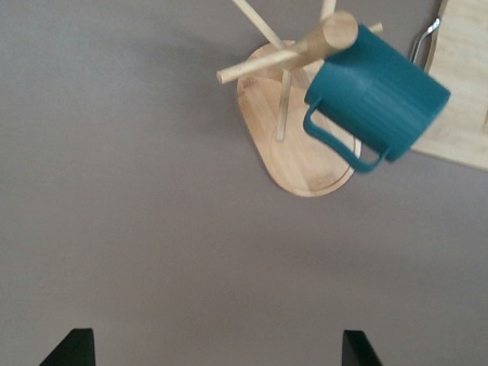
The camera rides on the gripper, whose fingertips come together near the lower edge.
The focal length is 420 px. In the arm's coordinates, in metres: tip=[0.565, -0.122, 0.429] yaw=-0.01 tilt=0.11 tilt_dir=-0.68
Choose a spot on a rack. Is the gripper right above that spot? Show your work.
Rack: at (295, 148)
Spot straight below the gripper: (211, 193)
Error right in the picture ≈ 0.117 m
Error up in the picture ≈ 0.060 m
Picture right, in the arm's axes = (cos(yaw), sin(yaw)) = (cos(-0.01), sin(-0.01)) = (1.000, -0.010)
Picture up, in the arm's axes = (-sin(yaw), cos(yaw)) = (0.010, 1.000)
Move = error right · picture right + error up · picture up = 0.117 · (1.000, -0.010) + 0.060 · (0.010, 1.000) = (0.118, 0.059) m
New position = tip + move = (0.565, -0.122) + (0.118, 0.059) = (0.683, -0.063) m
Distance to move = √(0.118² + 0.059²) = 0.132 m
Lined up (within 0.02 m)? 0.132 ≥ 0.02, so no
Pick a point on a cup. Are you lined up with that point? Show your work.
Cup: at (382, 94)
Spot straight below the gripper: (211, 193)
Error right in the picture ≈ 0.134 m
Error up in the picture ≈ 0.112 m
Picture right, in the arm's axes = (cos(yaw), sin(yaw)) = (cos(-0.01), sin(-0.01)) = (1.000, -0.010)
Picture up, in the arm's axes = (-sin(yaw), cos(yaw)) = (0.010, 1.000)
Move = error right · picture right + error up · picture up = 0.134 · (1.000, -0.010) + 0.112 · (0.010, 1.000) = (0.135, 0.111) m
New position = tip + move = (0.565, -0.122) + (0.135, 0.111) = (0.700, -0.011) m
Distance to move = √(0.135² + 0.111²) = 0.175 m
Lined up (within 0.02 m)? 0.175 ≥ 0.02, so no
